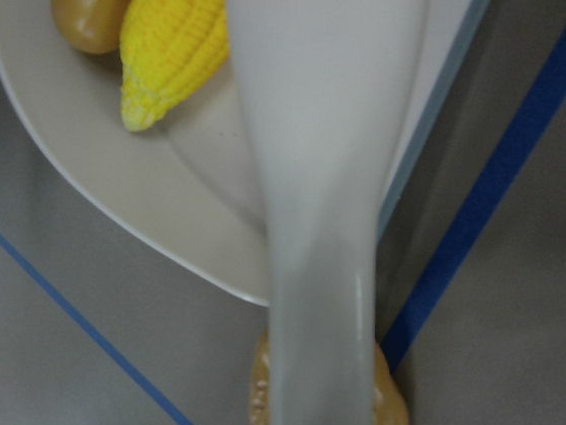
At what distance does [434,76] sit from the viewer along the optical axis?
6.27 inches

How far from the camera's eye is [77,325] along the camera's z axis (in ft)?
1.09

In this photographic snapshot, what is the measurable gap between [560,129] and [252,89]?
97mm

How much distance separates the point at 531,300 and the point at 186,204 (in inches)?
5.59

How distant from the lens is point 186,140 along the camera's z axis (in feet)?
0.73

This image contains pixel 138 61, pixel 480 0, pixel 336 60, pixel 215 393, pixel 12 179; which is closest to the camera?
pixel 336 60

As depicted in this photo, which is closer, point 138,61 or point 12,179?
point 138,61

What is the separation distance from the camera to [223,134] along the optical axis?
8.29 inches

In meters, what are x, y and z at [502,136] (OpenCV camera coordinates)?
(0.072, -0.025, 0.155)

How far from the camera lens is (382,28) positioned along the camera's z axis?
0.11m

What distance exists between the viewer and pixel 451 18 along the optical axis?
15.2cm

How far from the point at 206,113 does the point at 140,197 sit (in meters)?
0.05

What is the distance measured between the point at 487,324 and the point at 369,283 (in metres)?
0.08

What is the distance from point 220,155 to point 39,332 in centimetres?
25.6

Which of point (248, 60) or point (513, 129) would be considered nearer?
point (248, 60)

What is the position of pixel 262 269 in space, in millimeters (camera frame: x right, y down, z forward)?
(-9, 24, 196)

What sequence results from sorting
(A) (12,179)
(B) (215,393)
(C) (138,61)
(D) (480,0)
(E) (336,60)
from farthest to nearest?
(A) (12,179) > (B) (215,393) > (C) (138,61) > (D) (480,0) > (E) (336,60)

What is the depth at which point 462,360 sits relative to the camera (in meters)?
0.18

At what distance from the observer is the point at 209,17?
162mm

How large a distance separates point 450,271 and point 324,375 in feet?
0.27

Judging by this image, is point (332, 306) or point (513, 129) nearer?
point (332, 306)

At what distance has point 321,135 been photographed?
4.36 inches

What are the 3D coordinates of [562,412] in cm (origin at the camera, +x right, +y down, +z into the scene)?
(9.6, 6.9, 16.3)
